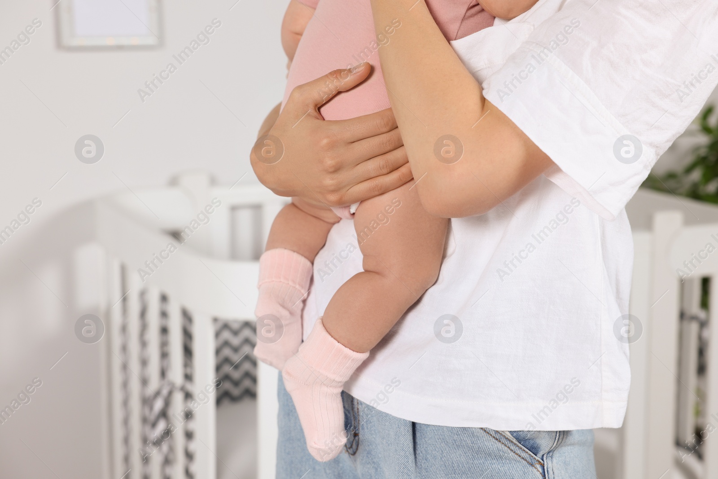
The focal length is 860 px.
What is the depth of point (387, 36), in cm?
70.8
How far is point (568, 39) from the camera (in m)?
0.65
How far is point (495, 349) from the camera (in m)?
0.73
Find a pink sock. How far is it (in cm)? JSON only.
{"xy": [321, 390], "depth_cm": 78.4}
